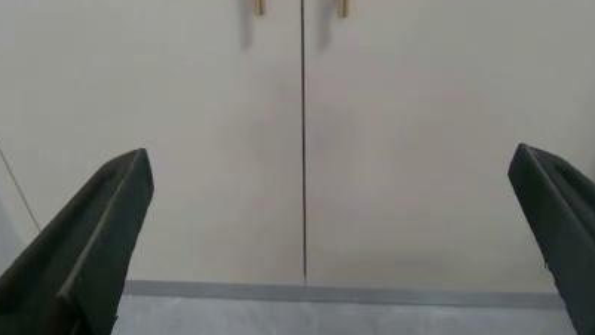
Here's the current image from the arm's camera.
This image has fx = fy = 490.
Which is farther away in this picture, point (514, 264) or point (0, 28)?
point (514, 264)
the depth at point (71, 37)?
55.3 centimetres
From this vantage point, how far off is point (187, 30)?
54.1 centimetres
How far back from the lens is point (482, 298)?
88.3 centimetres
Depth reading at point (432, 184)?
67.6 centimetres
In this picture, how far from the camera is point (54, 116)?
62.2 centimetres
